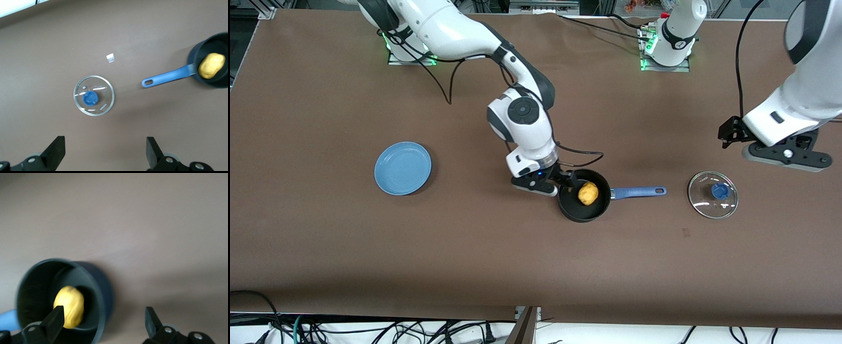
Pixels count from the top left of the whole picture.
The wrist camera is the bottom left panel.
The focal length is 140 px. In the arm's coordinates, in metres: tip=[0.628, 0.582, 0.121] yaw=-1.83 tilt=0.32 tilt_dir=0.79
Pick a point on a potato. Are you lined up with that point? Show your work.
Potato: pixel (69, 307)
Spot straight below the gripper: (126, 290)
Offset right in the picture ≈ -0.100 m
Offset up in the picture ≈ -0.026 m
Picture right, in the arm's axes = (cos(yaw), sin(yaw)) = (cos(-1.83), sin(-1.83)) = (-0.256, -0.967)
Picture up, in the arm's axes = (-sin(yaw), cos(yaw)) = (0.967, -0.256)
Move = offset right × picture right + offset up × picture up = -0.100 × (-0.256, -0.967) + (-0.026) × (0.967, -0.256) = (0.000, 0.103) m
Goal = tip + move = (0.628, 0.582) + (0.000, 0.103) = (0.628, 0.685) m
Length of the move = √(0.000² + 0.103²) = 0.103 m
Lined up (within 0.02 m)? 0.103 ≥ 0.02, so no
